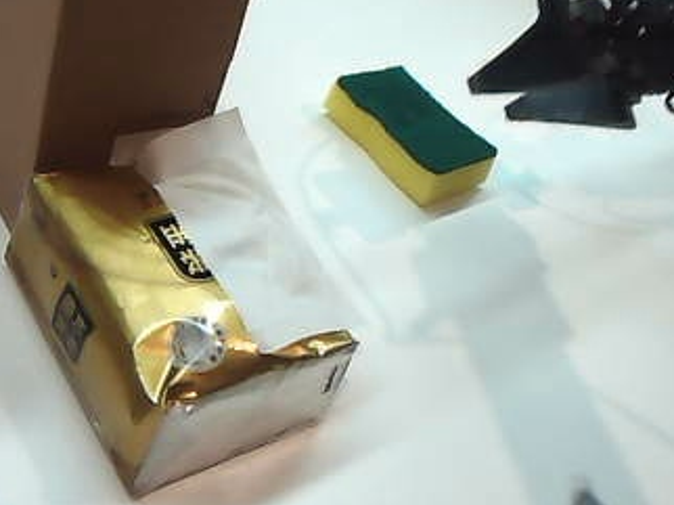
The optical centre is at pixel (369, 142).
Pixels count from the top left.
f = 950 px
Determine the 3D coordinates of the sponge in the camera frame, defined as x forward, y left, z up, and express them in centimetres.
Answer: 62.0, -2.9, 0.5
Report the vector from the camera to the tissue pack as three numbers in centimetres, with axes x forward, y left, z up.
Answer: 38.0, 7.8, -7.0
